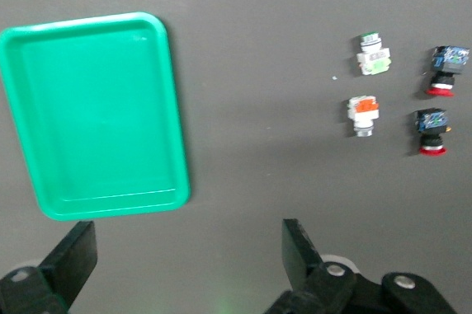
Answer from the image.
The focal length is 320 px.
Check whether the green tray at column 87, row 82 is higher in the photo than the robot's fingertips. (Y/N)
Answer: Y
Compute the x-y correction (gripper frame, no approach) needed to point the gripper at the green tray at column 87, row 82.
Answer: left: 19.2 cm and up: 9.4 cm
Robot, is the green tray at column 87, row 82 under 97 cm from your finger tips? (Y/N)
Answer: Y
